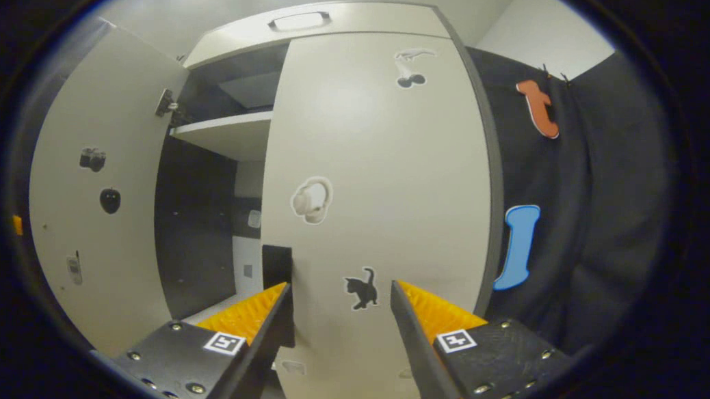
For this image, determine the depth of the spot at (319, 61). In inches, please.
Somewhere near 9.1 inches.
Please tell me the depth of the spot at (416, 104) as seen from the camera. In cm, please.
21.8 centimeters or so.
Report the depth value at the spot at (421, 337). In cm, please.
The camera is 7.9 centimeters from the spot at (421, 337).
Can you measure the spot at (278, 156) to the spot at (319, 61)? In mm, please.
roughly 157 millimeters
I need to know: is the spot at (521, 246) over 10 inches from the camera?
yes
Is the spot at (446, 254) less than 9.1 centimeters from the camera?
no
